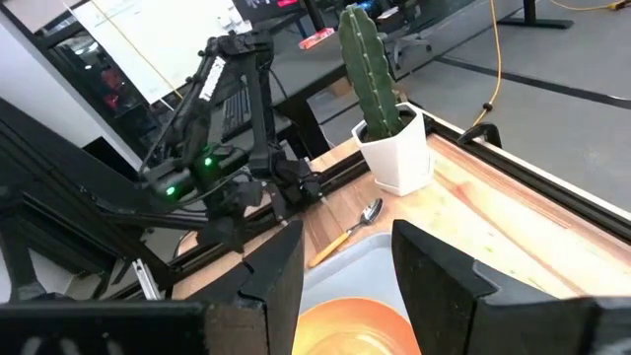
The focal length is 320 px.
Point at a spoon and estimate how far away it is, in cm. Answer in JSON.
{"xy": [373, 208], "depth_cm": 65.1}
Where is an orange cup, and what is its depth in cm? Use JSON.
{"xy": [351, 325], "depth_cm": 47.6}
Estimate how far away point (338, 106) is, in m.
3.33
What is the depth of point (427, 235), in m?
0.09
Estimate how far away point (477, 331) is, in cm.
5.8
